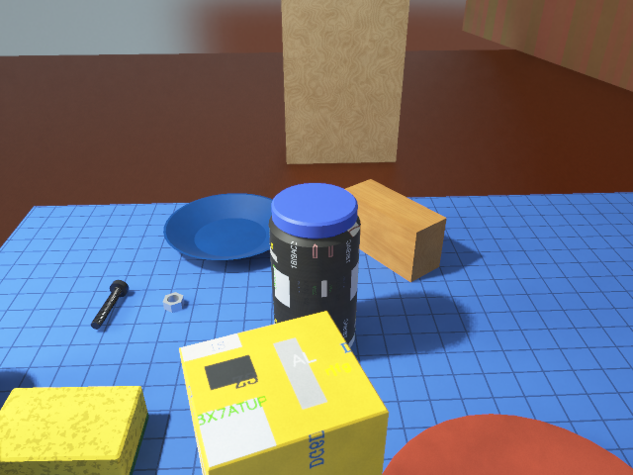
- Euclidean the jar at (x=316, y=254)–the block at (x=399, y=231): 188 mm
- Euclidean point (x=90, y=474)–the bolt at (x=110, y=302): 208 mm
- Euclidean point (x=161, y=259)–the plate at (x=221, y=227): 92 mm
- Euclidean point (x=462, y=202)–point (x=259, y=218): 289 mm
- Euclidean point (x=263, y=320)–point (x=627, y=185): 2566 mm
- point (x=90, y=474) z distance from camera: 389 mm
- depth of the plate at (x=221, y=227): 705 mm
